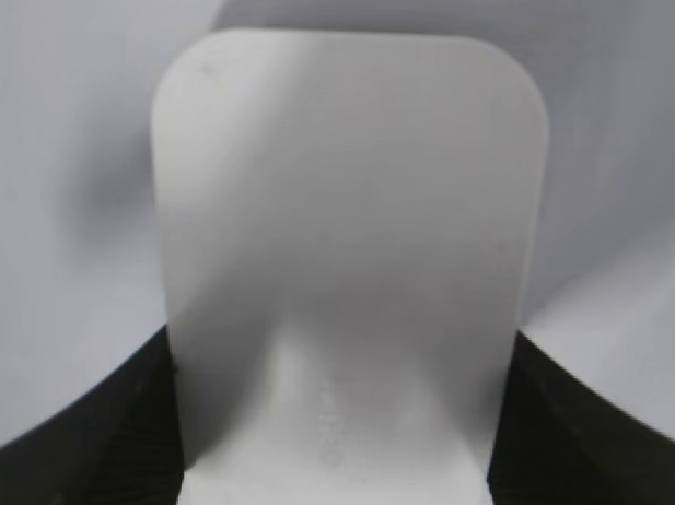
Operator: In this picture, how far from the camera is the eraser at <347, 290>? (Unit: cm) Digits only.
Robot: 9.8
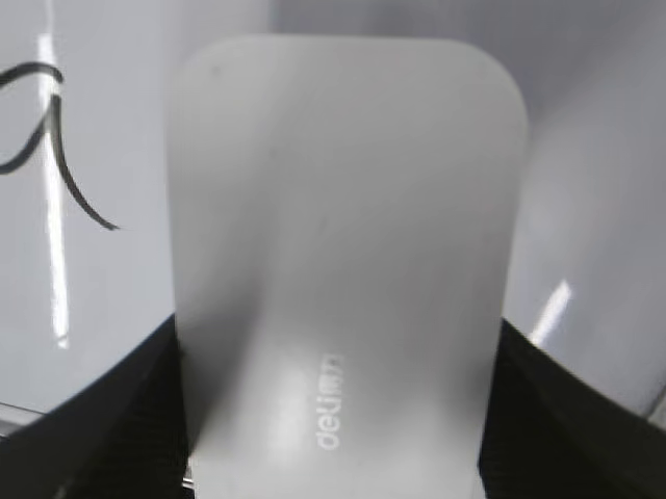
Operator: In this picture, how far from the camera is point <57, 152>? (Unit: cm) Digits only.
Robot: 16.8
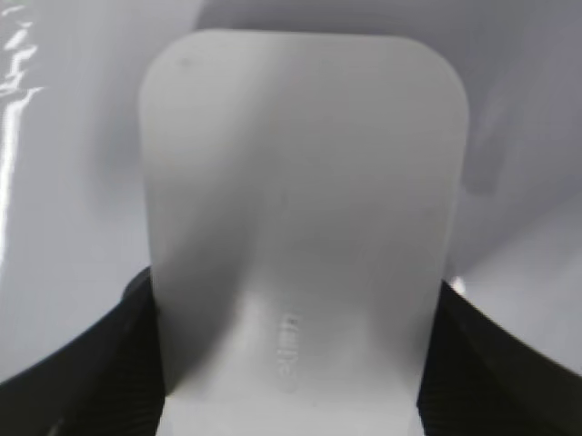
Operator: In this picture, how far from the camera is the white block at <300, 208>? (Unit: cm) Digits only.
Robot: 9.5
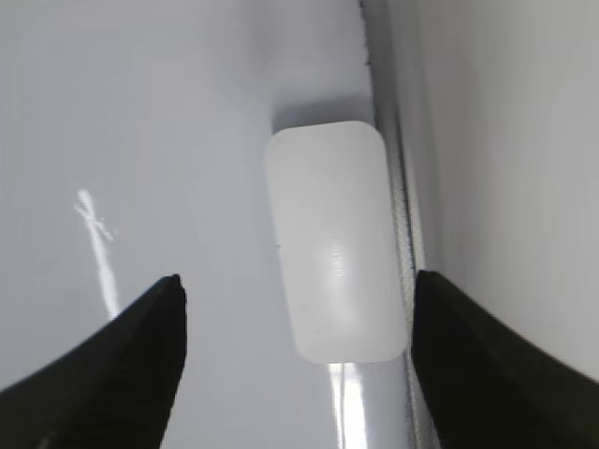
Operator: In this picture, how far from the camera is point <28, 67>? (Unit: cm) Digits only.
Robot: 26.9
